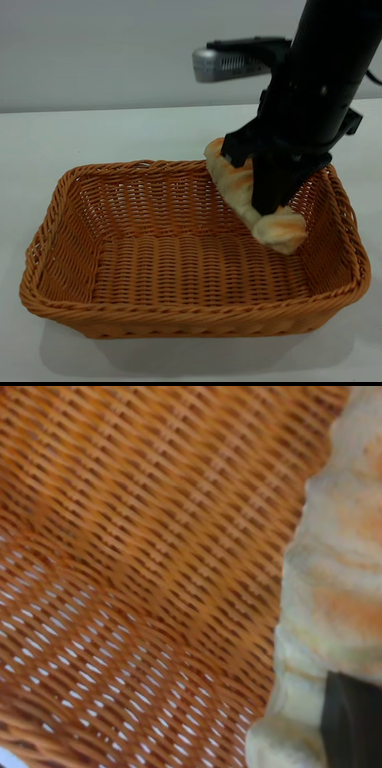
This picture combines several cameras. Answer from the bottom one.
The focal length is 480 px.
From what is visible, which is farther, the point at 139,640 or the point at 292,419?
the point at 139,640

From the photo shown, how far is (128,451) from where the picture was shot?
0.22 m

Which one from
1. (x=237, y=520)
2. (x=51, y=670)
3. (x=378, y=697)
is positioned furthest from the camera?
(x=237, y=520)

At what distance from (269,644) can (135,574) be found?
72mm

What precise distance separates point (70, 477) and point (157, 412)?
0.05 metres

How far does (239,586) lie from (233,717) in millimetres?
61

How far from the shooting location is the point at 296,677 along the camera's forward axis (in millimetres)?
118

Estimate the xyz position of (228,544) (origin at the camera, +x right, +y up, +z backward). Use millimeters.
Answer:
(17, 15, -218)

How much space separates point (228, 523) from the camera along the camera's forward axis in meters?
0.22

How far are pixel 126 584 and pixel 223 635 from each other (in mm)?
53

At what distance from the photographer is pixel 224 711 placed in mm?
224

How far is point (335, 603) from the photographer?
4.32 inches

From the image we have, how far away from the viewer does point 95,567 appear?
23.5 cm

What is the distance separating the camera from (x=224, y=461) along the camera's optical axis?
0.692ft

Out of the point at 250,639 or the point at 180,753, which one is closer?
the point at 180,753

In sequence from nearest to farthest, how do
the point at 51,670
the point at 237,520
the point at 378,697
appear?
the point at 378,697
the point at 51,670
the point at 237,520

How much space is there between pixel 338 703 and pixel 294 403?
137 millimetres

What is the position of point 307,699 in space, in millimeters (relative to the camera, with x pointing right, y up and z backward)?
(28, -29, -116)

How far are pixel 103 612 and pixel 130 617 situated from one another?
0.01 meters

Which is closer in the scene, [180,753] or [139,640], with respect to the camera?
[180,753]

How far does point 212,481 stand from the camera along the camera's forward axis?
8.47 inches

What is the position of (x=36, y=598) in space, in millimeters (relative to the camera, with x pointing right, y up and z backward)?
(-69, -10, -216)

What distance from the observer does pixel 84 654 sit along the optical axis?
0.680ft
